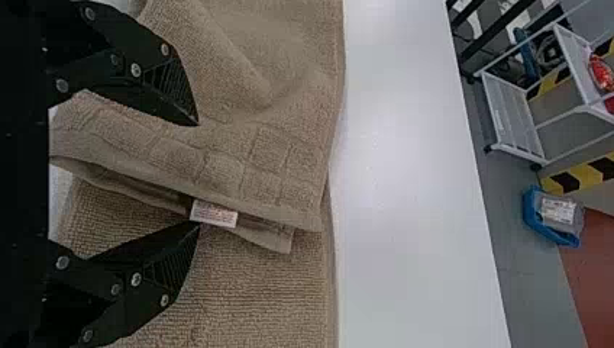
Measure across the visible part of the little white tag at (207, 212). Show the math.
Actual span ≈ 2.7 cm
Edge pixels: (191, 209), (236, 220)
Span in the image = √((236 − 191)² + (220 − 209)²) = 46 px
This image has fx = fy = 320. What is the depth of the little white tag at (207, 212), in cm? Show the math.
Depth = focal length × actual span ÷ span in the image = 320 × 2.7 ÷ 46 = 18.8 cm
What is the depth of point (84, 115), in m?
0.172
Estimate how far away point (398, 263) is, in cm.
25.5
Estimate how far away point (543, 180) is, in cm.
183.9
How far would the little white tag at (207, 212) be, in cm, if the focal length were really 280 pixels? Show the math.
Depth = focal length × actual span ÷ span in the image = 280 × 2.7 ÷ 46 = 16.4 cm
